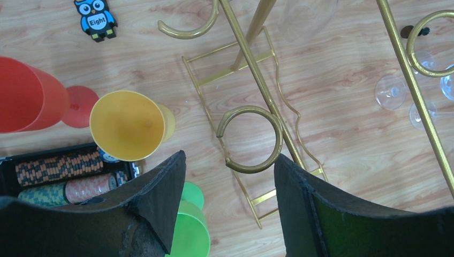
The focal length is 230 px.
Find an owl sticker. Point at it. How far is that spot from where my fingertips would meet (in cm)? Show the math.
Where the fingertips would meet: pixel (228, 157), depth ≈ 14.9 cm
Owl sticker: pixel (98, 22), depth ≈ 39.2 cm
Forward = object depth - fingertip depth = 39.2 - 14.9 = 24.3 cm
Right of the fingertips ≈ -22.5 cm
Down from the fingertips ≈ -20.2 cm
Straight-line distance = sqrt(forward^2 + right^2 + down^2) = sqrt(24.3^2 + (-22.5)^2 + (-20.2)^2) = 38.8 cm
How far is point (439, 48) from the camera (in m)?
0.50
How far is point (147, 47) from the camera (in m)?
0.42
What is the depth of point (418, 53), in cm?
49.7
